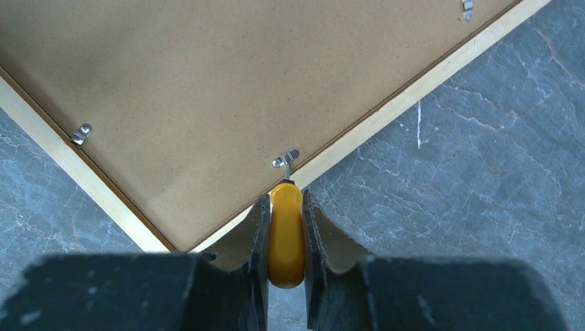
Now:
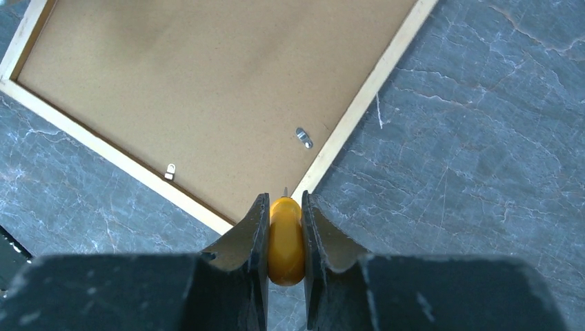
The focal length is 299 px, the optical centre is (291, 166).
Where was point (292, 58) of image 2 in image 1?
[336, 57]
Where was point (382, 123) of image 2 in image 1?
[420, 142]
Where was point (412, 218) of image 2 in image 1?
[434, 240]
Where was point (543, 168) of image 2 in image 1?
[548, 194]
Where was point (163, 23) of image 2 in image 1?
out of view
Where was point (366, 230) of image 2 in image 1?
[390, 253]
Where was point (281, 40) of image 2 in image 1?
[325, 33]
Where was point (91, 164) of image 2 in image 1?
[40, 173]
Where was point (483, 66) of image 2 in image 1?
[519, 92]
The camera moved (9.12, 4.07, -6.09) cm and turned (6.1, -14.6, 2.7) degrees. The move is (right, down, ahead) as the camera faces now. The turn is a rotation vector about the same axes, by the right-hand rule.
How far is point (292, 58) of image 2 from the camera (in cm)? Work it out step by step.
In image 1: (336, 57)
Lens distortion: small
With the camera's turn undone = (336, 57) rotated by (-6.1, 14.6, -2.7) degrees = (411, 82)
Shift in x = 411 - 292 = 119 px
Pixels from centre = 411 - 291 = 120 px
Depth = (focal length × move right - pixels from centre × move ahead) / shift = (299 × 9.12 - 120 × (-6.09)) / 119 = (2726.88 - (-730.8)) / 119 = 3457.68 / 119 = 29.1 cm
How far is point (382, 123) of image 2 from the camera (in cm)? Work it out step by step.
In image 1: (420, 142)
Lens distortion: small
With the camera's turn undone = (420, 142) rotated by (-6.1, 14.6, -2.7) degrees = (522, 164)
Shift in x = 522 - 382 = 140 px
Pixels from centre = 522 - 291 = 231 px
Depth = (focal length × move right - pixels from centre × move ahead) / shift = (299 × 9.12 - 231 × (-6.09)) / 140 = (2726.88 - (-1406.79)) / 140 = 4133.67 / 140 = 29.5 cm
